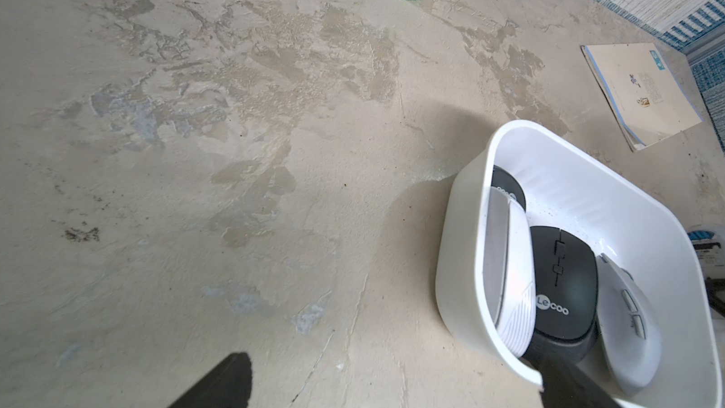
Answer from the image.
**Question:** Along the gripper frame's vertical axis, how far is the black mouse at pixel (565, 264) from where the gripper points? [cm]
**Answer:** down 5

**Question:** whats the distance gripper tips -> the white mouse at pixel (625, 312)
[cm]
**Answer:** 24

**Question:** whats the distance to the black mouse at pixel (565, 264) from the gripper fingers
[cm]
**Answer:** 17

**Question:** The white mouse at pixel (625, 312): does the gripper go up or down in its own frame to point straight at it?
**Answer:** down

